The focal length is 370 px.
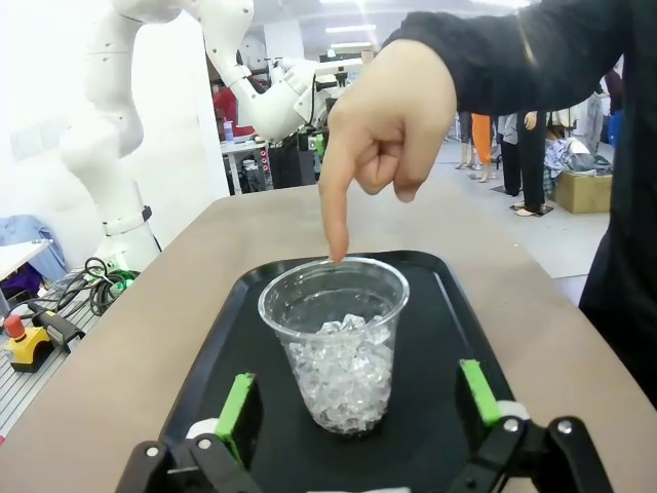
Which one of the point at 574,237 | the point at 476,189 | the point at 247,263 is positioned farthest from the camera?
the point at 476,189

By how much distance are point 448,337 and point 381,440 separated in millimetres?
132

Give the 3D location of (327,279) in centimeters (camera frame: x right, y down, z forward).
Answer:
(-0.1, 1.6, 26.0)

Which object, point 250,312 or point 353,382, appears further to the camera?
point 250,312

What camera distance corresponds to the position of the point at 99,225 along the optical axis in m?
1.864

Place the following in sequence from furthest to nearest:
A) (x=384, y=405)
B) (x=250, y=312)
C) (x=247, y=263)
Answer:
(x=247, y=263)
(x=250, y=312)
(x=384, y=405)

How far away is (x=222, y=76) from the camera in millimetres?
609

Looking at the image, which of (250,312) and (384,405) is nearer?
(384,405)

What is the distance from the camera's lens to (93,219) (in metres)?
1.847

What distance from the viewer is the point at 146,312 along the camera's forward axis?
442 millimetres

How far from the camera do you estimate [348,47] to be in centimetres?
507.5

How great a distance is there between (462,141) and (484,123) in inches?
27.56

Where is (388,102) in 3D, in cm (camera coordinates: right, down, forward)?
(3.6, -9.5, 20.9)

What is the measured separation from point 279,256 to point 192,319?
6.80 inches

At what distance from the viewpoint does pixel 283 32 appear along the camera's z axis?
15.102 feet

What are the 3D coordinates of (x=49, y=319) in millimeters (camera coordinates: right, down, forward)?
(-558, 124, 578)

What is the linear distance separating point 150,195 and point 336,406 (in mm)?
1833

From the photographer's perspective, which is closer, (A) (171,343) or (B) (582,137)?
(A) (171,343)

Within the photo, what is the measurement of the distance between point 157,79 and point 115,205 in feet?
3.776

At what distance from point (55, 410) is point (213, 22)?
0.648 meters

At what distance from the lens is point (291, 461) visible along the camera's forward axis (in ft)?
0.756

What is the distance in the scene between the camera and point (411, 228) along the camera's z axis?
58.1 cm

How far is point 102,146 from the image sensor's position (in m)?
0.607
